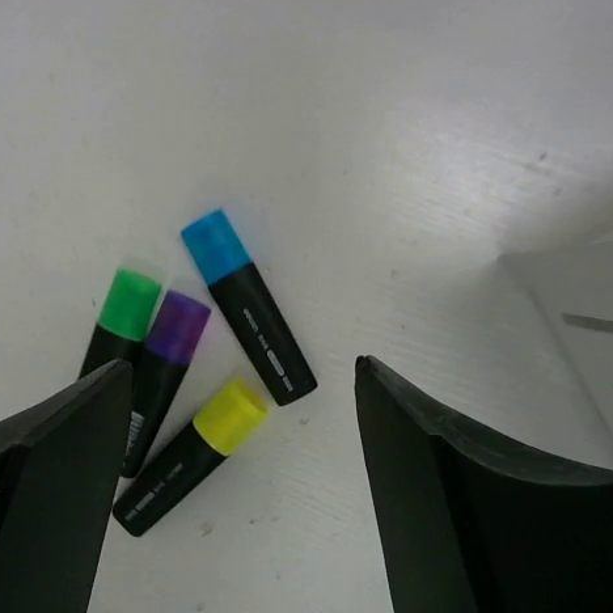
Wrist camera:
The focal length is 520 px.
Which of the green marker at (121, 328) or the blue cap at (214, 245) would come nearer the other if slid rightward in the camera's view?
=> the green marker
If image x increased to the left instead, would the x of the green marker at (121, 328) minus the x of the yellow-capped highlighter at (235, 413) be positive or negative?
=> positive
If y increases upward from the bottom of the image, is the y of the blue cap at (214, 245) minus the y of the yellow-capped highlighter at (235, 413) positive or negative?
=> positive
